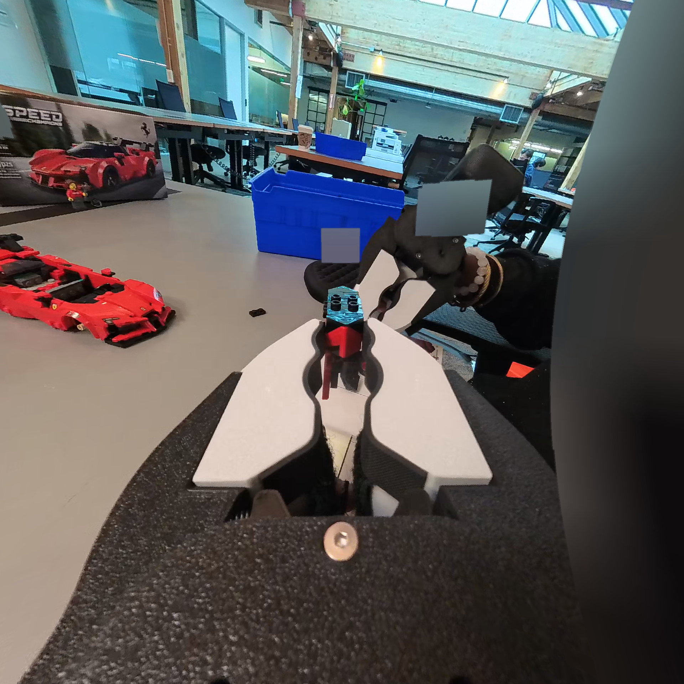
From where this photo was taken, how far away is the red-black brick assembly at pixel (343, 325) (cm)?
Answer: 12.4
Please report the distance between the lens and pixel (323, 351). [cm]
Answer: 12.1
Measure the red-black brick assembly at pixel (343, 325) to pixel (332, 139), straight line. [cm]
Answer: 206.2
